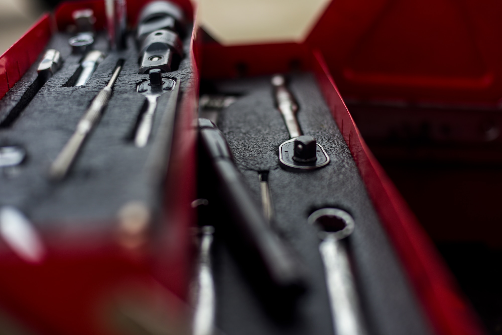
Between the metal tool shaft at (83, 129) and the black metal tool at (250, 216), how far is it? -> 13.4cm
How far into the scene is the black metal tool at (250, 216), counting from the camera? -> 42.9cm
